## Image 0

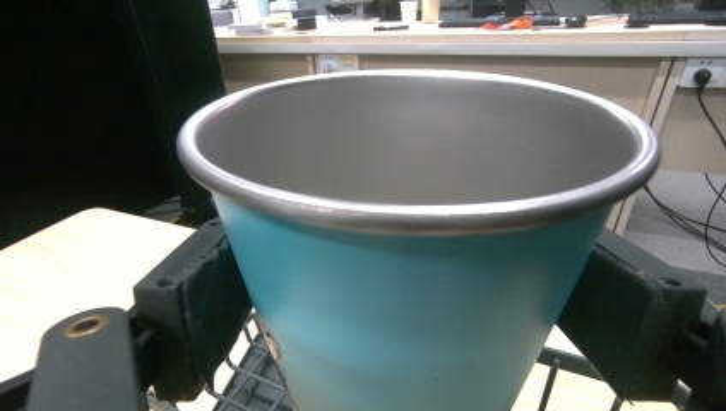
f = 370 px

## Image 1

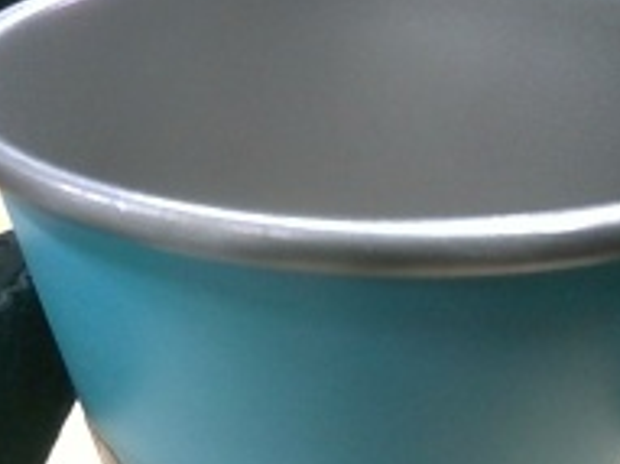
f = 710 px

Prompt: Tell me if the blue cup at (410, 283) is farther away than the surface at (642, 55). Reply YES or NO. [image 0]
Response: NO

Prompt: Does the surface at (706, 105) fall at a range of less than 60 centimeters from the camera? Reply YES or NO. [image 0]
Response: NO

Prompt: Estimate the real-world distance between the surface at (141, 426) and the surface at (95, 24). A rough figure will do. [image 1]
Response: 6 centimeters

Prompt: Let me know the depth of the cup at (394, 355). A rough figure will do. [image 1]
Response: 5 centimeters

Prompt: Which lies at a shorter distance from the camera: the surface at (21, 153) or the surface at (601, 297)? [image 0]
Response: the surface at (601, 297)

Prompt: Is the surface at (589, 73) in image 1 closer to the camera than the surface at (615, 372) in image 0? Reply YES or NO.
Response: NO

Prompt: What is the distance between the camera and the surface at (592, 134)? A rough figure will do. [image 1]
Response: 10 centimeters

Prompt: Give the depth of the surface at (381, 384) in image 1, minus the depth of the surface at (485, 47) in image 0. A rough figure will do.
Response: -114 centimeters

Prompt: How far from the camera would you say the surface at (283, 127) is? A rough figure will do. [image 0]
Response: 10 centimeters

